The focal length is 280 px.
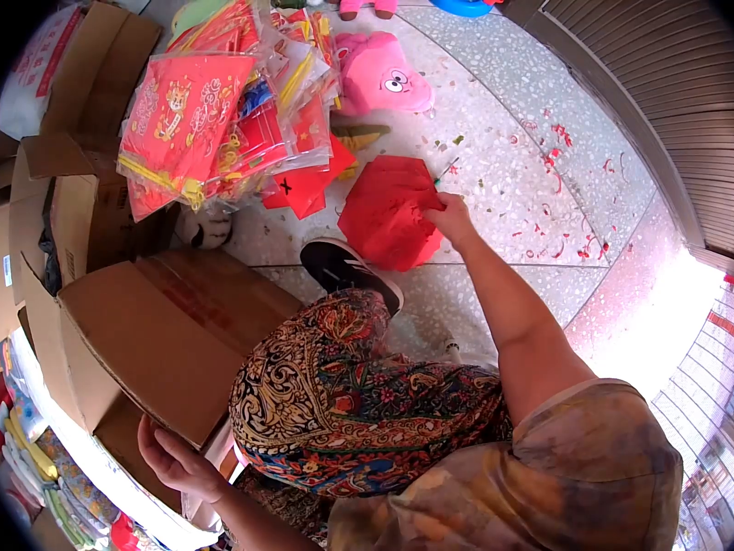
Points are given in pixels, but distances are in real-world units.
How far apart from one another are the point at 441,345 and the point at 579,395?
492mm

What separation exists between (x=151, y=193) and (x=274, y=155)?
197 millimetres

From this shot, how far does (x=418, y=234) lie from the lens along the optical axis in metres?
0.490

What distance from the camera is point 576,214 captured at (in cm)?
50.4

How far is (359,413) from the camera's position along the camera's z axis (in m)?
0.193

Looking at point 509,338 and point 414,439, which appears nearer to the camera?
point 414,439

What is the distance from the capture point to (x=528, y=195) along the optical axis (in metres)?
0.512

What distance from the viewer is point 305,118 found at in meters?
0.392

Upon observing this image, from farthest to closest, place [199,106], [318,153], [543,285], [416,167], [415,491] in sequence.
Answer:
[543,285]
[416,167]
[318,153]
[199,106]
[415,491]

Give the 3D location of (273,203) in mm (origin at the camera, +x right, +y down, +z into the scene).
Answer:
(-178, -136, 502)

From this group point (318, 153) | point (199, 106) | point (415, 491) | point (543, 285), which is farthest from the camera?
point (543, 285)

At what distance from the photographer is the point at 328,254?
1.793 feet

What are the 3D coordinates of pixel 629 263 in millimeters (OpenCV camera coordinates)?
(702, -43, 510)

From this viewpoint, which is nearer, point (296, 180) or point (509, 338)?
point (509, 338)

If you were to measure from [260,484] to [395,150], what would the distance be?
67.6 cm

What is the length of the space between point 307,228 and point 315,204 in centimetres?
14.7

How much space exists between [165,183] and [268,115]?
0.159 meters

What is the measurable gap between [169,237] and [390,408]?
700 millimetres

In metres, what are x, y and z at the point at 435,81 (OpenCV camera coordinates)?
(0.135, -0.408, 0.477)

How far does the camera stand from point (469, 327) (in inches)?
23.71

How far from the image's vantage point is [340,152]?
42.2 centimetres

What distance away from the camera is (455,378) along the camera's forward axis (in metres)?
0.285
